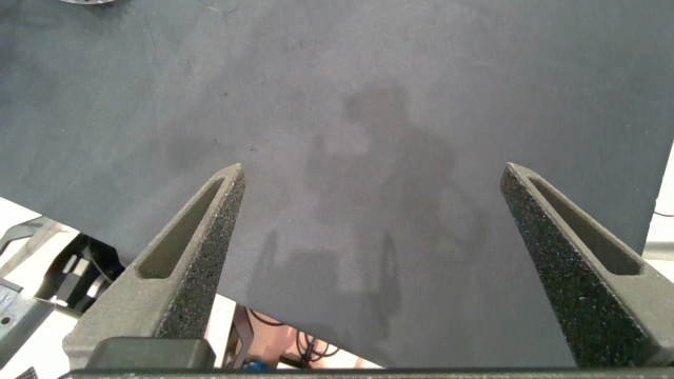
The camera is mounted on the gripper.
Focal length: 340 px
I'd like the distance from the camera to pixel (520, 286). No need to be exact.
Answer: Roughly 0.31 m.
Taking 0.2 m as the threshold, is pixel (405, 45) beyond it from the camera? (Y/N)
Answer: Y.
From pixel (157, 180), how far is pixel (405, 45)? No need to be exact.
Answer: Roughly 0.26 m.
Which one is deeper in the image, pixel (519, 184) or pixel (152, 167)?
Answer: Pixel (152, 167).
How far into the scene is pixel (462, 262), counting from the camera? No need to be exact.
Answer: Roughly 0.31 m.
Measure how far pixel (462, 262) and pixel (152, 167) are from each other. No need to be exact.
Answer: Roughly 0.29 m.
distance from pixel (115, 230) to pixel (519, 184)? No need to be exact.
Answer: Roughly 0.31 m.
depth from camera for pixel (157, 180)
No need to be exact.
Answer: Roughly 0.29 m.
